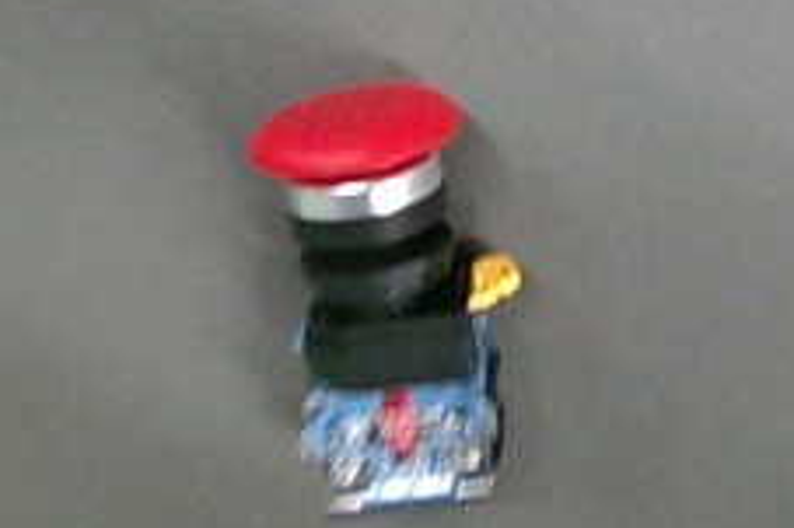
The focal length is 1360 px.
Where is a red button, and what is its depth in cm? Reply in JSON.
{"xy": [379, 131], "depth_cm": 24.3}
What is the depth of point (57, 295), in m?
0.270
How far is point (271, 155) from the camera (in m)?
0.239
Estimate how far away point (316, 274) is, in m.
0.242
